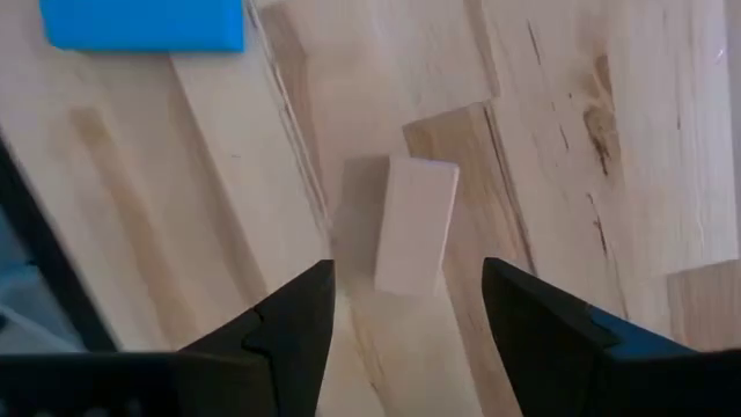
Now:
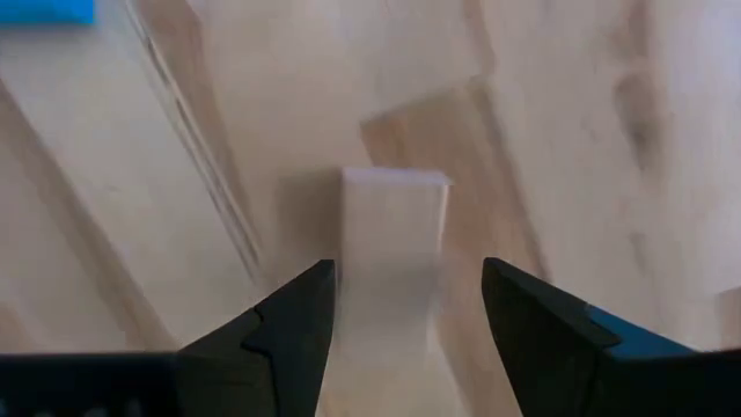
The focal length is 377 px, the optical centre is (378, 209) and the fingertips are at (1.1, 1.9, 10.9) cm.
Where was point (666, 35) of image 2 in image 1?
[621, 80]
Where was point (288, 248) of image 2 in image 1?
[347, 208]
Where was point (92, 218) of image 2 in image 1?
[218, 175]
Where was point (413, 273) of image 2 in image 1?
[430, 231]
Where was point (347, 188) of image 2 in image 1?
[391, 170]
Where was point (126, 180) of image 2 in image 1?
[245, 152]
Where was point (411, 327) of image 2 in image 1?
[425, 275]
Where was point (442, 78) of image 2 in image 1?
[461, 100]
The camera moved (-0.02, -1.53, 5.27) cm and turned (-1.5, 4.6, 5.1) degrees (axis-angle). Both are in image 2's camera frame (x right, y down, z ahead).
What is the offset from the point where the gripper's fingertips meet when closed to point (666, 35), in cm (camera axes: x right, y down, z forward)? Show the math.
Same point in image 1: (621, 80)
Lens distortion: small
Corrected for the turn = (621, 80) rotated by (1.5, -4.6, -5.1) degrees = (570, 56)
Parallax in x = 570 − 666 = -96 px
Pixels from centre = 570 − 378 = 192 px
Depth = (focal length × move right − pixels from centre × move ahead) ÷ parallax = (377 × (-0.02) − 192 × 5.27) ÷ (-96) = (-7.54 − 1011.84) ÷ (-96) = -1019.38 ÷ (-96) = 10.6 cm
Right of the camera = (x − centre x) × depth ÷ focal length = (666 − 378) × 10.6 ÷ 377 = 8.1 cm
Down from the camera = (y − centre y) × depth ÷ focal length = (35 − 209) × 10.6 ÷ 377 = -4.9 cm
From the fingertips = (right, down, depth) − fingertips = (8.1, -4.9, 10.6) − (1.1, 1.9, 10.9) = (7.0, -6.8, -0.3) cm
Would the fingertips close on that exact spot? no
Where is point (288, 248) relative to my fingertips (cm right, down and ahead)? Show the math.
Same point in image 1: (347, 208)
Lens distortion: small
Corrected for the turn = (347, 208) rotated by (1.5, -4.6, -5.1) degrees = (316, 202)
Parallax in y = 202 − 248 = -46 px
Pixels from centre = 202 − 209 = -7 px
Depth = (focal length × move down − pixels from centre × move ahead) ÷ parallax = (377 × (-1.53) − (-7) × 5.27) ÷ (-46) = (-576.81 − (-36.89)) ÷ (-46) = -539.92 ÷ (-46) = 11.7 cm
Right of the camera = (x − centre x) × depth ÷ focal length = (288 − 378) × 11.7 ÷ 377 = -2.8 cm
Down from the camera = (y − centre y) × depth ÷ focal length = (248 − 209) × 11.7 ÷ 377 = 1.2 cm
From the fingertips = (right, down, depth) − fingertips = (-2.8, 1.2, 11.7) − (1.1, 1.9, 10.9) = (-3.9, -0.7, 0.8) cm
Would the fingertips close on that exact spot? maybe
